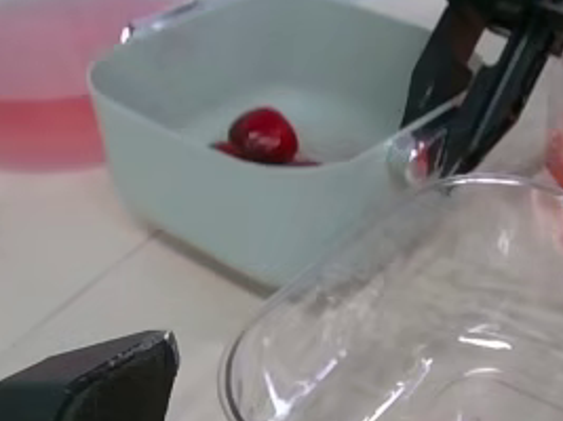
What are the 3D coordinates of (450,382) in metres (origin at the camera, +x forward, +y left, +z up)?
(0.310, -0.065, -0.066)

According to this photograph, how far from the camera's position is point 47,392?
0.075 m

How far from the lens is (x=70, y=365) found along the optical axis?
84 millimetres

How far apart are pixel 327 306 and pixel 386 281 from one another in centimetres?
3.1

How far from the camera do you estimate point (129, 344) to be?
0.300 ft

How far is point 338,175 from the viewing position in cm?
30.9

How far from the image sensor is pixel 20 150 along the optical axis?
46.7cm

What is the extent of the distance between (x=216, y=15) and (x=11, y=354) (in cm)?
19.9

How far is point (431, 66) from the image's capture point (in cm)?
34.0

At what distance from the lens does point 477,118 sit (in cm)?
32.2

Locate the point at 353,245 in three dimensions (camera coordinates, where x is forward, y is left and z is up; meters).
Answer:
(0.281, -0.024, -0.012)

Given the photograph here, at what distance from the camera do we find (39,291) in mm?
384

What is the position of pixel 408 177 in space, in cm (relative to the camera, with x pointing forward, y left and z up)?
(32.4, -5.0, 1.2)

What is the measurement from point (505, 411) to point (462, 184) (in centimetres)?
8.6

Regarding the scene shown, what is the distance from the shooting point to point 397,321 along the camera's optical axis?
31.3 cm
